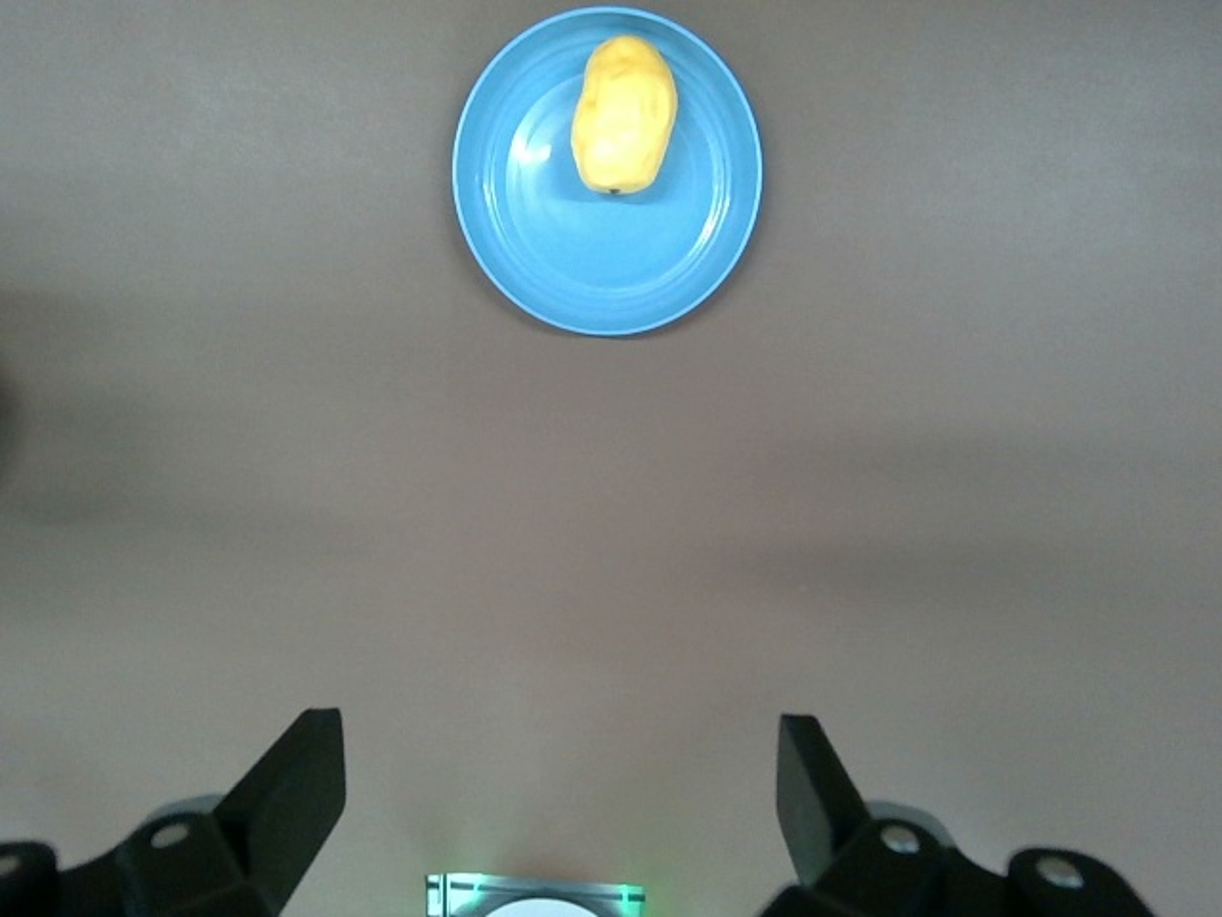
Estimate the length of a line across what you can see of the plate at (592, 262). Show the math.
Real span ≈ 19.9 cm
Opposite edges: (453, 170), (760, 170)
Apparent span = 760 − 453 = 307 px
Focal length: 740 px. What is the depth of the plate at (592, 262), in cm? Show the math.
Distance = focal length × real span / apparent span = 740 × 19.9 / 307 = 48.0 cm
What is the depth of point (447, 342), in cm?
52.7
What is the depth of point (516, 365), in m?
0.53
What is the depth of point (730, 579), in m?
0.57
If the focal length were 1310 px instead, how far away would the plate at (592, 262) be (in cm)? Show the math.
Distance = focal length × real span / apparent span = 1310 × 19.9 / 307 = 84.9 cm
